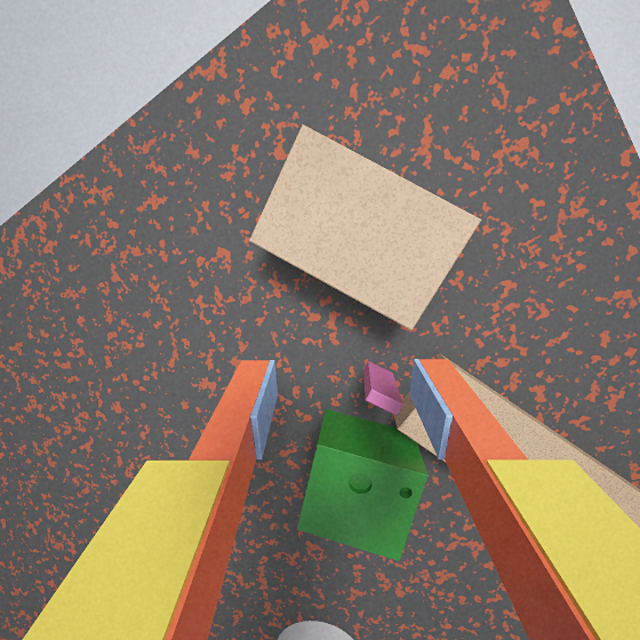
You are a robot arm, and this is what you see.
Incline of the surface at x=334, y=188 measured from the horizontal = 0 degrees
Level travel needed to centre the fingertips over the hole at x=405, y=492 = 0.10 meters
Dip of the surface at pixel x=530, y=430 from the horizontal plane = 0 degrees
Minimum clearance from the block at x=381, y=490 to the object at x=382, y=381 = 0.04 meters
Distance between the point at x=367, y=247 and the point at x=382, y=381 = 0.09 meters
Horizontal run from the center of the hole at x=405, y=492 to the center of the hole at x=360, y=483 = 0.03 meters
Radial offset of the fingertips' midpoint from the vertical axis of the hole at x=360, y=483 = 0.09 meters
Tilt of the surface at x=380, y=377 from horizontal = 90 degrees
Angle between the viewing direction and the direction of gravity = 12 degrees
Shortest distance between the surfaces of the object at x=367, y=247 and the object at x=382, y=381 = 0.04 meters
